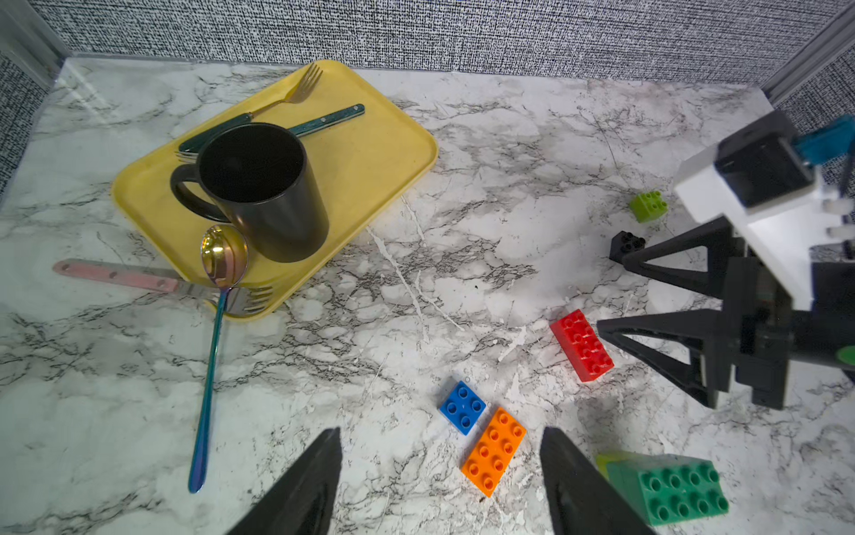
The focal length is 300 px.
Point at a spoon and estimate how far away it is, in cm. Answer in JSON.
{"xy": [223, 255], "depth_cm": 26.7}
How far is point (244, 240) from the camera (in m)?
0.279
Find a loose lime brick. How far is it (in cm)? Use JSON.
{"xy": [649, 206], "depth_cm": 38.6}
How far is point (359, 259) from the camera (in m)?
0.319
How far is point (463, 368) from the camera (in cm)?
29.7
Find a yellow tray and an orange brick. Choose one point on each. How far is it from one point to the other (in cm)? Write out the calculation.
Yellow tray: pixel (370, 161), depth ≈ 36.3 cm
Orange brick: pixel (495, 449), depth ≈ 26.6 cm
Offset across the image ≈ 30.3 cm
Depth offset = 36.3 − 26.6 = 9.7 cm
Distance = √(offset across the image² + depth offset²) = √(30.3² + 9.7²) = 31.8 cm
